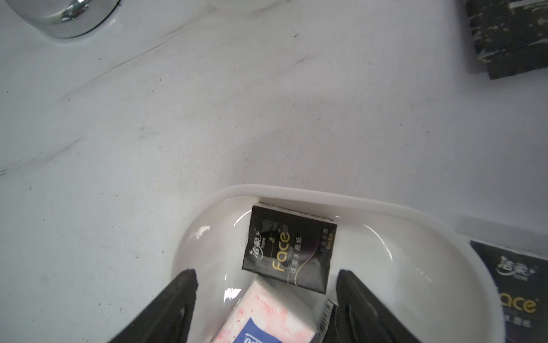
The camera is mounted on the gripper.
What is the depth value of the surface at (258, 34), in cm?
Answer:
Estimated at 17.0 cm.
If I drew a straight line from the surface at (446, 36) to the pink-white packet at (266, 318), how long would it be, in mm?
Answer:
236 mm
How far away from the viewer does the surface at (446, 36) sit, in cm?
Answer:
14.8 cm, roughly.
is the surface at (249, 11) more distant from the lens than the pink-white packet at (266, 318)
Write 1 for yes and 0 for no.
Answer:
1
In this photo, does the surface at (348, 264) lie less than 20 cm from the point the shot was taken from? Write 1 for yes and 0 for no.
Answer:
1
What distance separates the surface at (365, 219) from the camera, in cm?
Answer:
Maybe 15.0 cm.
